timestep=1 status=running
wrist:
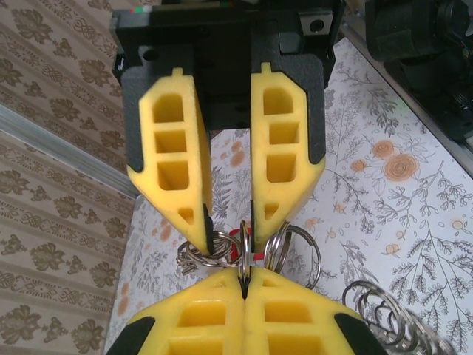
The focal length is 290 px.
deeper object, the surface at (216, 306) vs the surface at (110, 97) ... surface at (110, 97)
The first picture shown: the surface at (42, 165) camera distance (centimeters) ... 74.3
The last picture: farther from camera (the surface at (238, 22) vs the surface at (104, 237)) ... surface at (104, 237)
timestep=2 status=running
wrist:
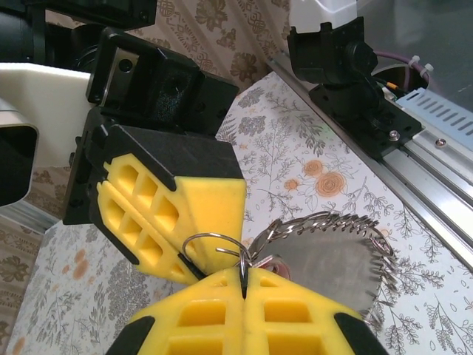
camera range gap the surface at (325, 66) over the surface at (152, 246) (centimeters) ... 21.4
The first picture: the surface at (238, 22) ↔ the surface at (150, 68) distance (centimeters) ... 3.8
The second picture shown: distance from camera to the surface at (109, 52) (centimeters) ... 12.2
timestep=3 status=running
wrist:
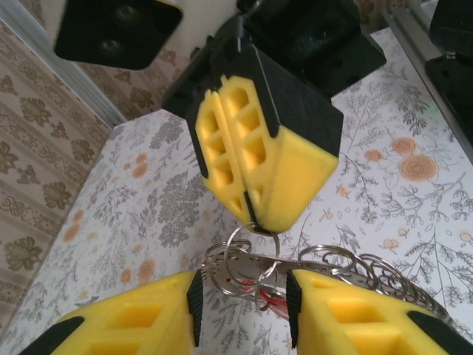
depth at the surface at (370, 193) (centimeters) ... 35.3
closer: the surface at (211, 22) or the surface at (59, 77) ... surface at (211, 22)
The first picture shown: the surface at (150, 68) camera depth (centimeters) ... 10.6
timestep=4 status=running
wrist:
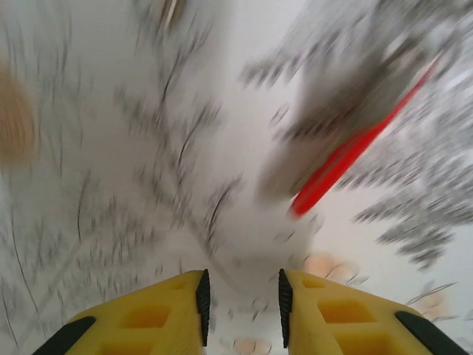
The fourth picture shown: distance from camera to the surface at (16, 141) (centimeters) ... 10.1
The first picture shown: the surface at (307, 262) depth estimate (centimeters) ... 38.4
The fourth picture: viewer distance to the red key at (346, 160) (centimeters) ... 8.5
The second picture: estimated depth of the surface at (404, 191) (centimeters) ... 32.5
